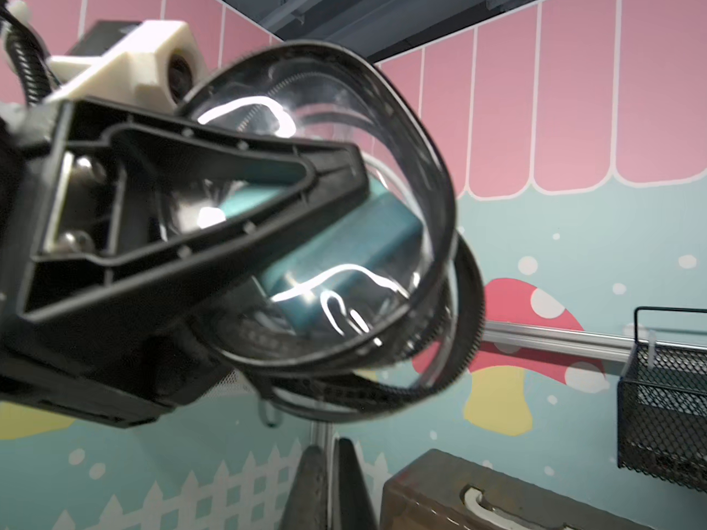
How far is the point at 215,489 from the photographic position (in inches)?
25.39

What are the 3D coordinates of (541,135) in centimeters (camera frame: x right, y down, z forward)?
(30.0, -19.6, 62.3)

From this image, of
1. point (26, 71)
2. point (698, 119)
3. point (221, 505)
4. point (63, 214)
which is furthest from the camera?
point (221, 505)

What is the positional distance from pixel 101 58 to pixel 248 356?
0.122m

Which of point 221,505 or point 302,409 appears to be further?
point 221,505

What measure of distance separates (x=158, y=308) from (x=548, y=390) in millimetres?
623

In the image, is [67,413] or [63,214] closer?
[63,214]

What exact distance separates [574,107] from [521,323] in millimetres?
321

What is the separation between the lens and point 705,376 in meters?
0.454

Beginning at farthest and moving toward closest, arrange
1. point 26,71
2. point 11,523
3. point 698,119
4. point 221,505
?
point 221,505
point 698,119
point 11,523
point 26,71

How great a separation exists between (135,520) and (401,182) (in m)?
0.680

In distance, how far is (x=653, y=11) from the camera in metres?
0.546

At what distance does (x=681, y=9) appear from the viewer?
0.528 metres

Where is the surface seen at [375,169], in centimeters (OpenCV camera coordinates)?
(0.6, -2.5, 10.5)

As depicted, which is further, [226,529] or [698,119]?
[226,529]

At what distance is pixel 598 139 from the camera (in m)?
0.573

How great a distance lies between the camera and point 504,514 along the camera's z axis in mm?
474

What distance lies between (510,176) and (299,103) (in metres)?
0.606

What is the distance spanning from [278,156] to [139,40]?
9.4 cm

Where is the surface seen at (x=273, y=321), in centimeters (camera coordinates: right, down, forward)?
(-2.0, 1.3, 8.8)

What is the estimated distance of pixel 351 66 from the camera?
0.110 meters

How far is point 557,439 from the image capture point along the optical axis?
0.565 metres

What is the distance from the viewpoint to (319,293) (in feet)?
0.285
